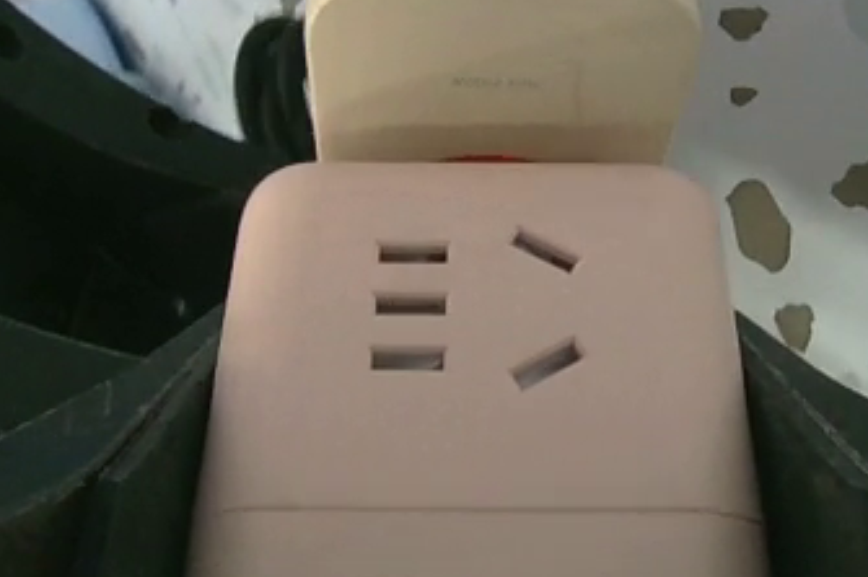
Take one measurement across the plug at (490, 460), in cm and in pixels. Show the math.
Actual size ~ 5.4 cm
Endpoints: (205, 460), (752, 460)
Size in pixels = 752 - 205 = 547 px
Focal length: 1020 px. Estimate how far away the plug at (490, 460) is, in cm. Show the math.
Depth = focal length * actual size / size in pixels = 1020 * 5.4 / 547 = 10.1 cm
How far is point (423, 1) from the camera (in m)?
0.111
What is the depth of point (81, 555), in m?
0.078
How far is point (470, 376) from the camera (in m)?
0.104
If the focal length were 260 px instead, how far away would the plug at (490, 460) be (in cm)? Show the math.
Depth = focal length * actual size / size in pixels = 260 * 5.4 / 547 = 2.6 cm
